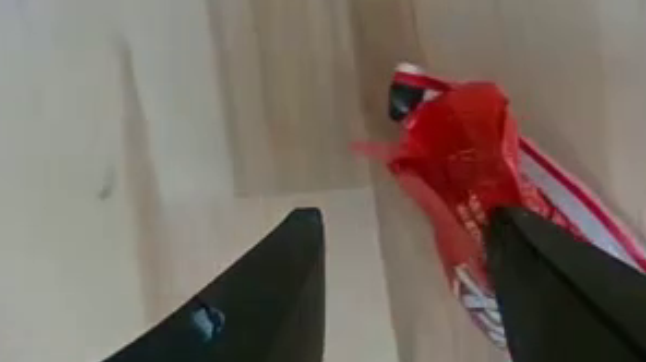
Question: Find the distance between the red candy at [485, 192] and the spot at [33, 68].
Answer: about 3.7 inches

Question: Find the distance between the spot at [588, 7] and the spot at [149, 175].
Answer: about 3.6 inches

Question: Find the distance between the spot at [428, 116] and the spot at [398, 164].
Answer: about 0.4 inches

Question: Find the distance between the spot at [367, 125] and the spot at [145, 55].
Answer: about 1.8 inches

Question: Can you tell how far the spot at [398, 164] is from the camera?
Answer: about 5.0 inches

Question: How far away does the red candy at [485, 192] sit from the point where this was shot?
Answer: about 4.8 inches

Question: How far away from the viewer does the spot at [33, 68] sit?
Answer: about 5.8 inches

